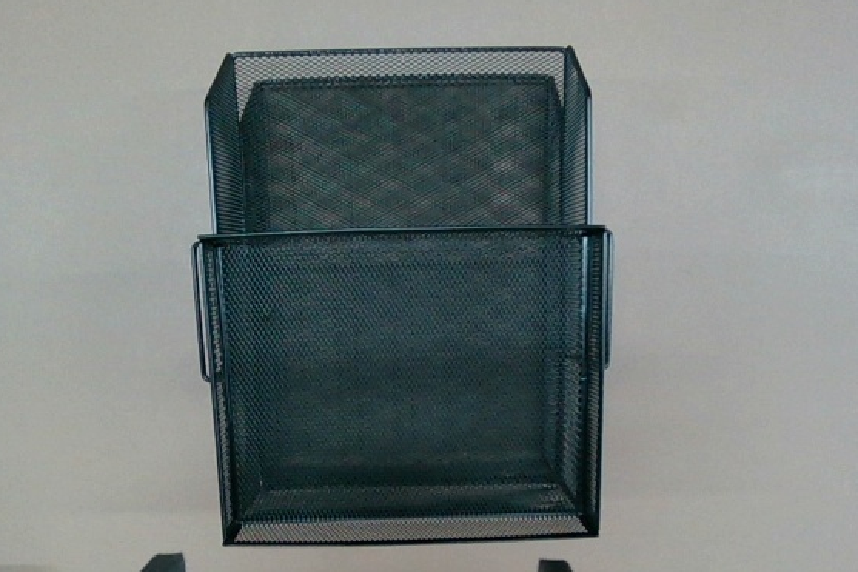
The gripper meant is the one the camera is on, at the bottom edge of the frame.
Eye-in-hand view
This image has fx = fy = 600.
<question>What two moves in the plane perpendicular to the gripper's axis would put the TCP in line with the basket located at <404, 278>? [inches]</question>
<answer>0.5 to the right; 3.3 up</answer>
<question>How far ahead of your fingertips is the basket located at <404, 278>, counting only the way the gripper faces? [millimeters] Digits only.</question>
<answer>359</answer>
